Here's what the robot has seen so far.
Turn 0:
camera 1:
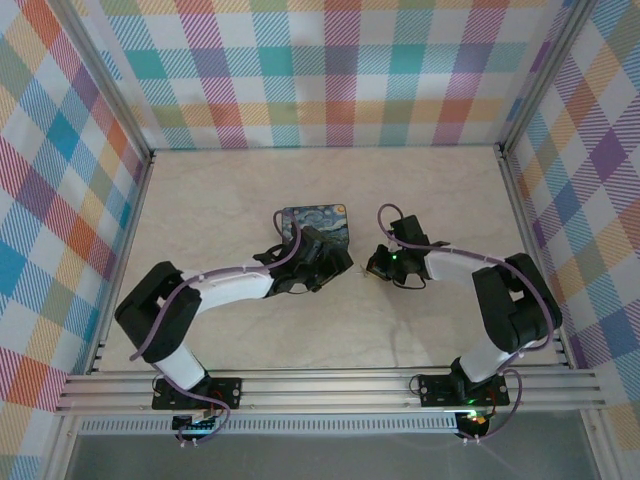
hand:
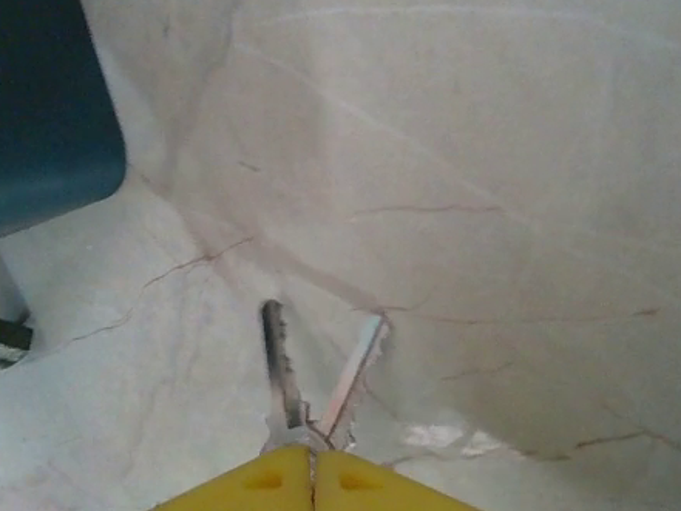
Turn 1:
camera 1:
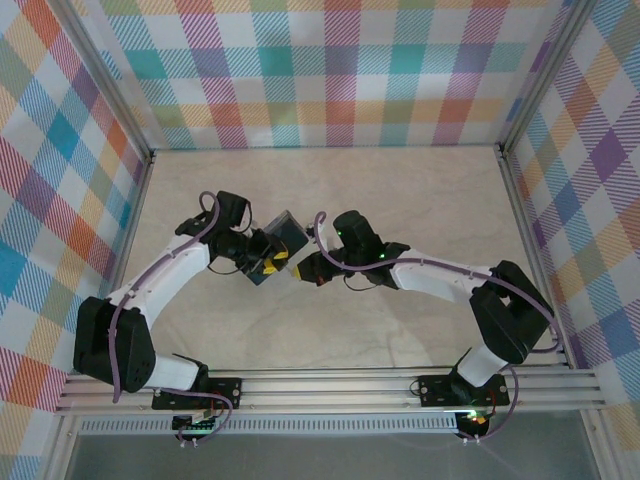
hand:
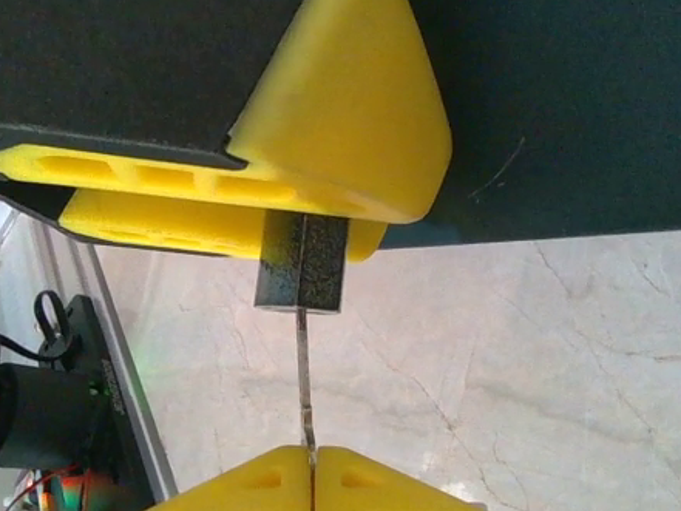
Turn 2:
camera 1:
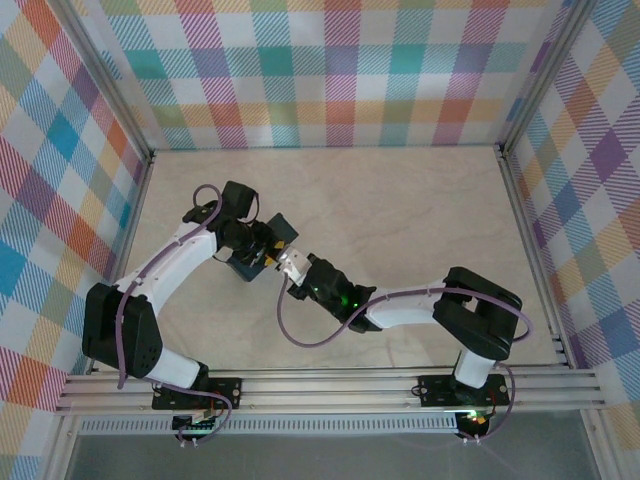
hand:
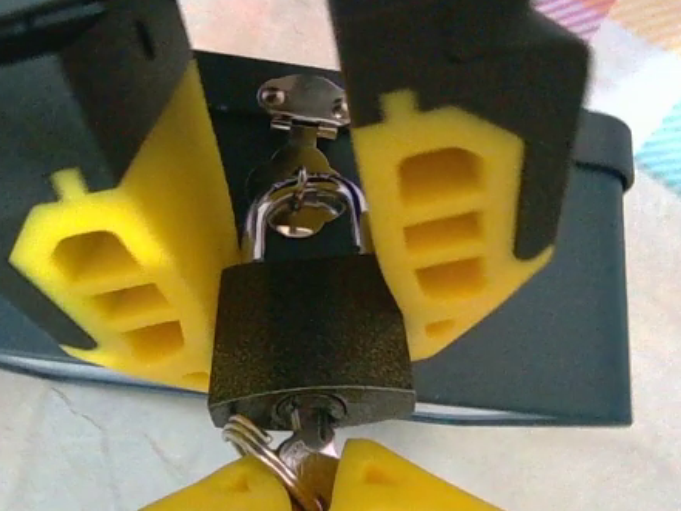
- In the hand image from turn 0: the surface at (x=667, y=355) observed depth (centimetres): 8.1
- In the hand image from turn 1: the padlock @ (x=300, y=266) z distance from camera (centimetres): 9.6
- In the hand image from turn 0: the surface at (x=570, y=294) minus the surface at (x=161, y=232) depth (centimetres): -4.5
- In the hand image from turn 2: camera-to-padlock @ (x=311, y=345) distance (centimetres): 9.3
